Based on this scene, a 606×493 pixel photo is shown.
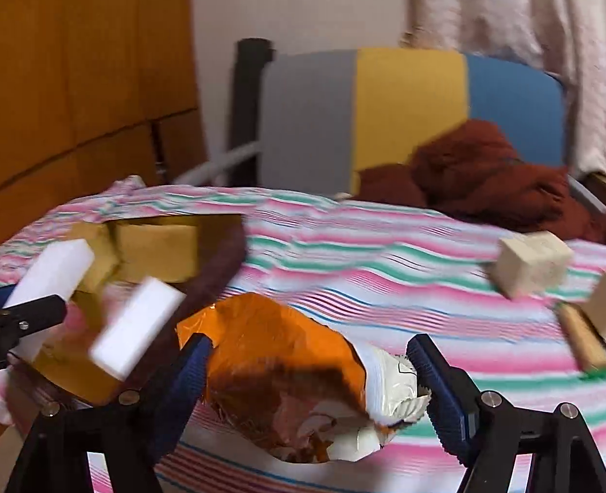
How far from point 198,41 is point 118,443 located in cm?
168.9

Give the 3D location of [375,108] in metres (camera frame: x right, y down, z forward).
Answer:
(0.236, -0.452, 0.889)

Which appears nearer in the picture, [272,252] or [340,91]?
[272,252]

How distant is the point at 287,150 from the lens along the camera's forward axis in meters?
1.055

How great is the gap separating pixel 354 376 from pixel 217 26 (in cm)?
161.8

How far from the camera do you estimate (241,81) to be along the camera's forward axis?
1.120 m

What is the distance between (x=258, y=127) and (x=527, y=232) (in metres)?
1.061

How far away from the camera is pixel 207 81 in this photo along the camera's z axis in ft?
4.373

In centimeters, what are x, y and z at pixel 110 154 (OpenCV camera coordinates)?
(-75.0, -36.2, 95.2)

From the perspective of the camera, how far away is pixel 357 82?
2.918 feet

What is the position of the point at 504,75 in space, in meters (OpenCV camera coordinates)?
(0.656, -0.569, 0.699)

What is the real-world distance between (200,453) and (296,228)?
31.5 cm

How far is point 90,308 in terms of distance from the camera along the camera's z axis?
11.50 inches

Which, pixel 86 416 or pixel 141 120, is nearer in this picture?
pixel 86 416

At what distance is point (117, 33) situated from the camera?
2.601 ft

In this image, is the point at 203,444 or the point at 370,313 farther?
the point at 370,313

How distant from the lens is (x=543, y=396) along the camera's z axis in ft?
0.528

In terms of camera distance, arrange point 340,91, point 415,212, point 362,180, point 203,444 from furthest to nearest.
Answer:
point 340,91 → point 362,180 → point 415,212 → point 203,444

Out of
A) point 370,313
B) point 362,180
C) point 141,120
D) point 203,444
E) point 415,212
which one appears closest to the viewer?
point 203,444

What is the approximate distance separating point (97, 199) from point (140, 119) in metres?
0.591

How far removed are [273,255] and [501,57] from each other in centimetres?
108.8

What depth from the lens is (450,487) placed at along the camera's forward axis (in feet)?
0.397

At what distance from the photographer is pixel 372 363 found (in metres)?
0.088
